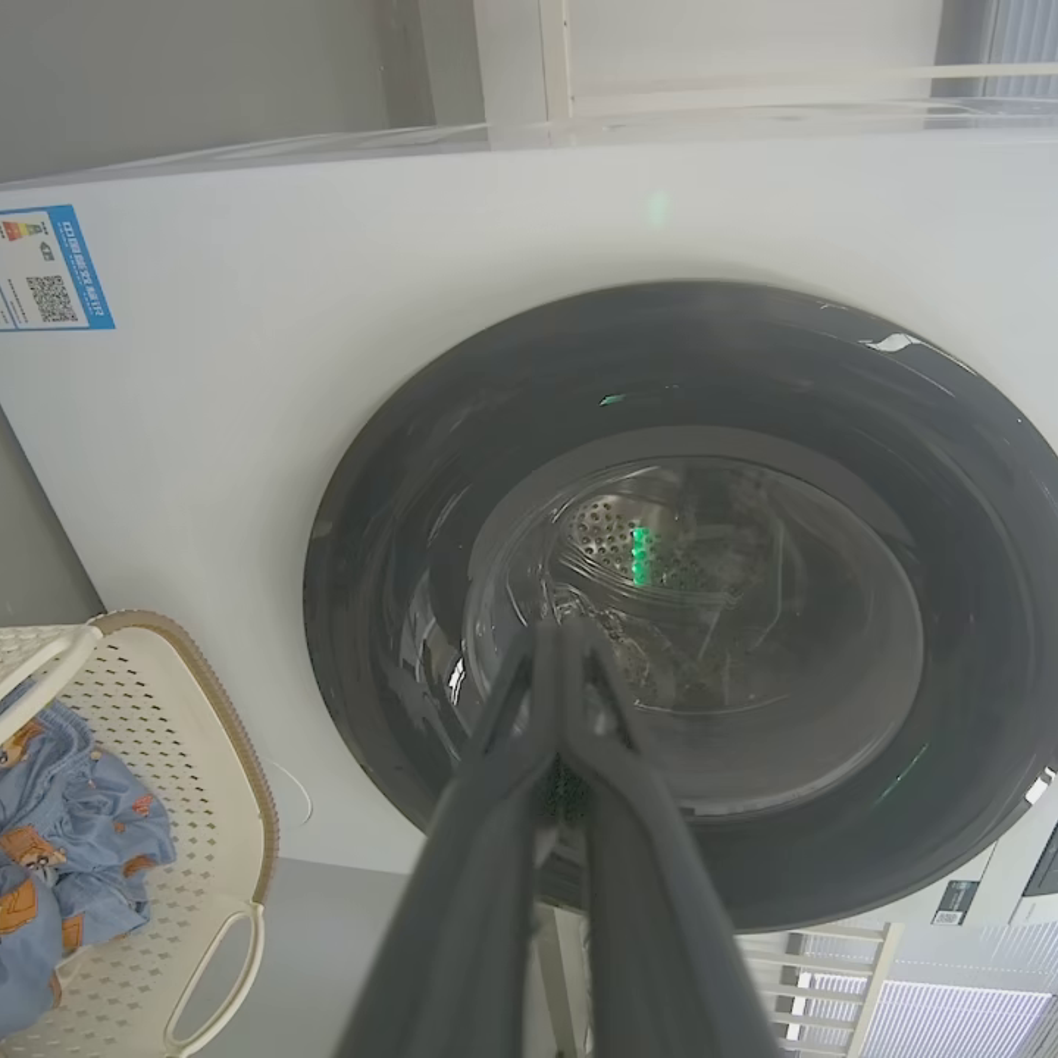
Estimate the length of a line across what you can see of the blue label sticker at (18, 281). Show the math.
Real size ≈ 6.4 cm
Endpoints: (12, 210), (23, 329)
Apparent size = √((23 − 12)² + (329 − 210)²) = 120 px
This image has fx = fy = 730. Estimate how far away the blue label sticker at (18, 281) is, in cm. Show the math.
Distance from the camera = focal length × real size ÷ apparent size = 730 × 6.4 ÷ 120 = 38.9 cm
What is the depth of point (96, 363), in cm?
40.5
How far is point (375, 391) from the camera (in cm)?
38.8
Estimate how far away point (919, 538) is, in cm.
38.5
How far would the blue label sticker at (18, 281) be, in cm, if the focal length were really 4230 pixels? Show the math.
Distance from the camera = focal length × real size ÷ apparent size = 4230 × 6.4 ÷ 120 = 225.6 cm
